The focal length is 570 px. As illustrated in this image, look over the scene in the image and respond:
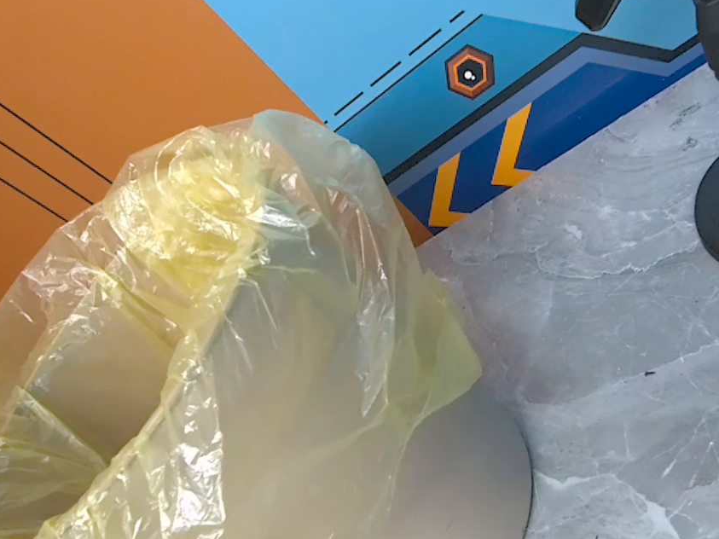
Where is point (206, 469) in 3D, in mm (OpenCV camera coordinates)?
(-46, 61, 198)

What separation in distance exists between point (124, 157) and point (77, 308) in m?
0.262

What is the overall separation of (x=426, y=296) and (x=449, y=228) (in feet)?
1.046

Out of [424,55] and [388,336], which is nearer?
[388,336]

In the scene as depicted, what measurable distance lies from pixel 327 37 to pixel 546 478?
37.1 cm

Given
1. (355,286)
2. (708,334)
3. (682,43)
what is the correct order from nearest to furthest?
1. (355,286)
2. (708,334)
3. (682,43)

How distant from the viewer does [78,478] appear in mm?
328

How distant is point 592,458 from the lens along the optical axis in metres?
0.343

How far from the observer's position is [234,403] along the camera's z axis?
0.206 meters

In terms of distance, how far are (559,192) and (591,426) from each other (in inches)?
8.79

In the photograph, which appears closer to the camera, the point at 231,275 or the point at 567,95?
the point at 231,275

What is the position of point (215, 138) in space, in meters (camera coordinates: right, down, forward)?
(-0.071, -0.064, 0.328)

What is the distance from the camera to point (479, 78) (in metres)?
0.510

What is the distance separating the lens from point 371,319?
0.250m

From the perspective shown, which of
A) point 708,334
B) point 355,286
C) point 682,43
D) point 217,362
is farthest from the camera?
point 682,43

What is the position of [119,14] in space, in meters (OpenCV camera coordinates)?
(-0.179, -0.188, 0.509)

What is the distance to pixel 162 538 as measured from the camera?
20.2 centimetres

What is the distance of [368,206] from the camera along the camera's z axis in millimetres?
272

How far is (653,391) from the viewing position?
13.18 inches

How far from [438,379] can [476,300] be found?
0.230 m

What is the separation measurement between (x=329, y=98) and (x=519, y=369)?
11.19 inches

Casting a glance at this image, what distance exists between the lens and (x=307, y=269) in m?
0.232

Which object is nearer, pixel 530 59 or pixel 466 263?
pixel 530 59
